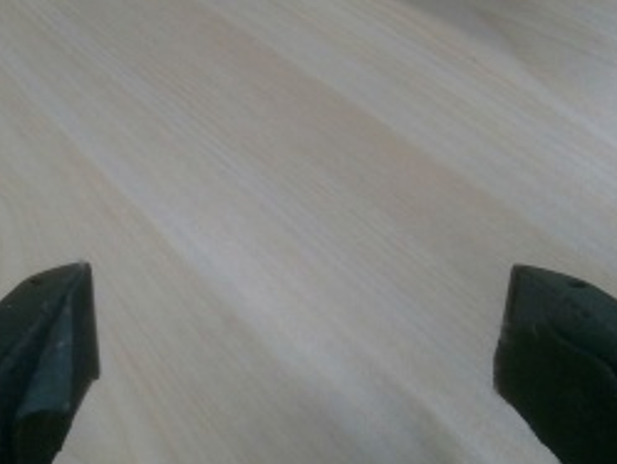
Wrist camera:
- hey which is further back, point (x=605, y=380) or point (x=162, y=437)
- point (x=162, y=437)
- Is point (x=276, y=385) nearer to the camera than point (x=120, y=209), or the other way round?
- point (x=276, y=385)
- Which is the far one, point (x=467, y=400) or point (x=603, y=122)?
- point (x=603, y=122)
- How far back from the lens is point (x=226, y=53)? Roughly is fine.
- 21 cm
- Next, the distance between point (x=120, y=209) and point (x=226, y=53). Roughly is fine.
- 8 cm
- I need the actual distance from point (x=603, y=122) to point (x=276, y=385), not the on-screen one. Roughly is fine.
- 14 cm
